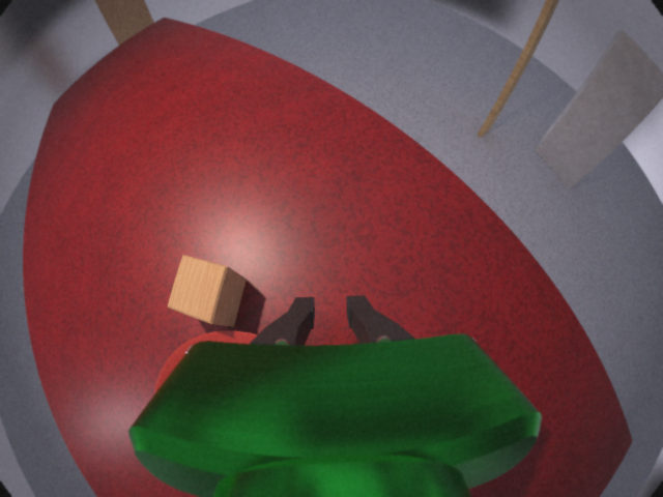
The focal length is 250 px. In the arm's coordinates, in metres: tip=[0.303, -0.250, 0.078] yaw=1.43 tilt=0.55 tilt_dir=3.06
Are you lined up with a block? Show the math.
Block: pixel (207, 291)
Spot straight below the gripper: (332, 313)
Offset right in the image ≈ -0.084 m
Offset up in the image ≈ 0.011 m
Image right, in the arm's axes = (cos(yaw), sin(yaw)) = (cos(1.43), sin(1.43)) = (0.140, 0.990)
Image up, in the arm's axes = (-sin(yaw), cos(yaw)) = (-0.990, 0.140)
Move = offset right × image right + offset up × image up = -0.084 × (0.140, 0.990) + 0.011 × (-0.990, 0.140) = (-0.023, -0.082) m
Target = tip + move = (0.303, -0.250) + (-0.023, -0.082) = (0.280, -0.332) m
Length of the move = √((-0.023)² + (-0.082)²) = 0.085 m
Lined up (within 0.02 m)? 0.085 ≥ 0.02, so no
